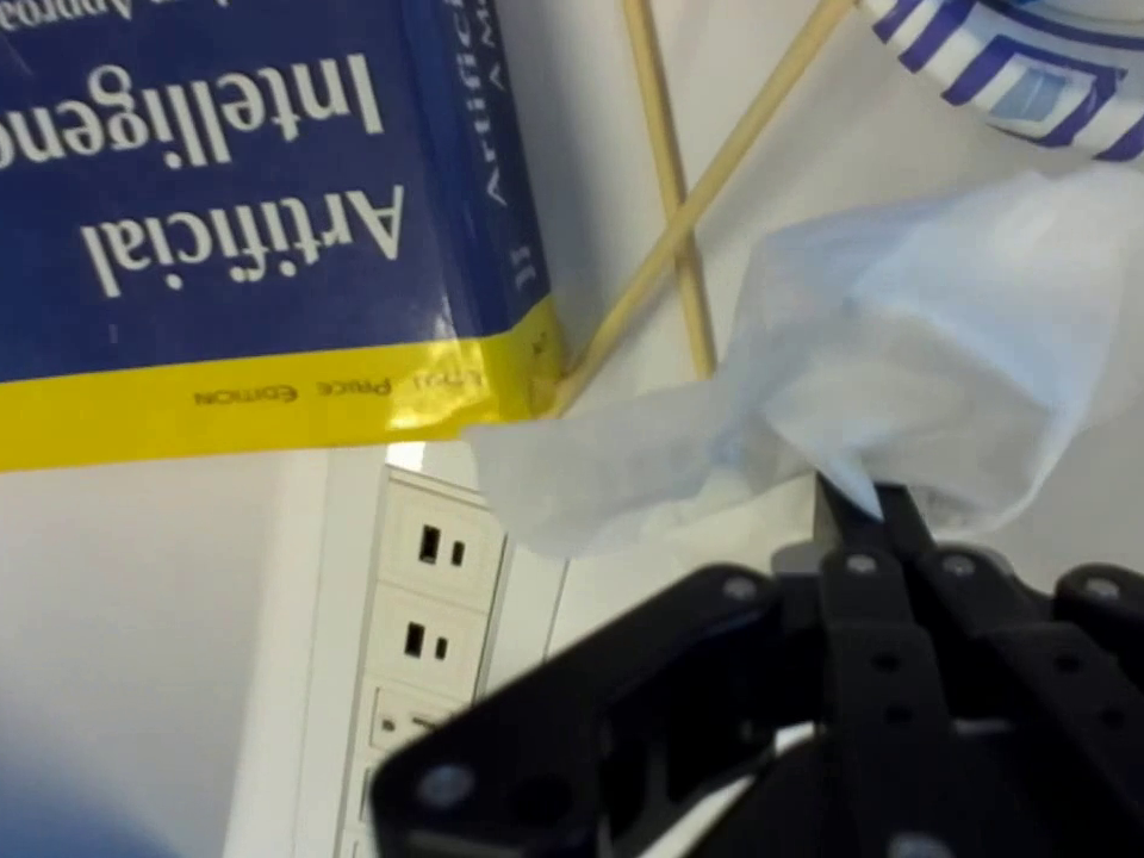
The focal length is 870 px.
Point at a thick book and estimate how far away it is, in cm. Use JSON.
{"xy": [237, 260], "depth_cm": 19.6}
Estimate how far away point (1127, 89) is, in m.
0.173
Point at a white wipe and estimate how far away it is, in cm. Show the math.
Position in the image: (962, 323)
Opposite edges: (849, 213), (904, 482)
Apparent size = √((904 - 849)² + (482 - 213)²) = 275 px
True size ≈ 4.9 cm
Depth = focal length · true size / apparent size = 870 · 4.9 / 275 = 15.5 cm
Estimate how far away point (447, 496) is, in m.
0.271
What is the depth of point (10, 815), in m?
0.363
